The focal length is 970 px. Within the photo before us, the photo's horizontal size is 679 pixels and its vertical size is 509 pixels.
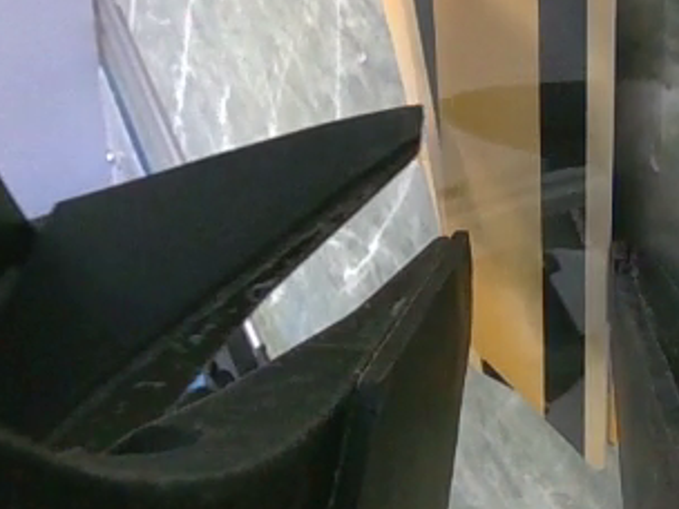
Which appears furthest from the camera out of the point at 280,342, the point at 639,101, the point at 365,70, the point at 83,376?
the point at 280,342

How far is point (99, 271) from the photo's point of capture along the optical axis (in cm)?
18.0

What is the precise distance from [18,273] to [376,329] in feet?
0.334

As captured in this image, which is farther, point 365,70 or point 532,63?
point 365,70

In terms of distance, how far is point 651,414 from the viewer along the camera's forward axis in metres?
0.081

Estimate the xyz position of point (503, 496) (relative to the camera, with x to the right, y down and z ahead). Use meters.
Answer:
(0.038, 0.055, 0.224)

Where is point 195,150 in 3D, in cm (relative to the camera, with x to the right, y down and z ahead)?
(-6.2, -4.7, 45.9)

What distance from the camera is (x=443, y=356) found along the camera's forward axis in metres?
0.121

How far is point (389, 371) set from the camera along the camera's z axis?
0.093 m

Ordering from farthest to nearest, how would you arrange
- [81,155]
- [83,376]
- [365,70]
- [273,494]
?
[81,155] > [365,70] > [83,376] > [273,494]

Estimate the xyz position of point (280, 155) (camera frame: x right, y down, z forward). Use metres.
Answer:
(-0.010, -0.019, 0.187)

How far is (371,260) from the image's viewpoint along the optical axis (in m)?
0.268

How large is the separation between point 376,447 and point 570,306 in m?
0.079

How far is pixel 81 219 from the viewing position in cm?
19.4

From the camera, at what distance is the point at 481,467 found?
23.3 centimetres

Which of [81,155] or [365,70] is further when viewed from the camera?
[81,155]

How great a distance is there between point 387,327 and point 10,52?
1.855ft

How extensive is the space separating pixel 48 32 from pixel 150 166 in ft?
0.414

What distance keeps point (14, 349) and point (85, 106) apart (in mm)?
524

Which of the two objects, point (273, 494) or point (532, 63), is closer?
point (273, 494)

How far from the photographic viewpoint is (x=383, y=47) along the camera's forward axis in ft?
0.727

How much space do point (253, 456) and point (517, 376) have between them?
0.116 metres

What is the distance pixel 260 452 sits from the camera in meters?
0.073
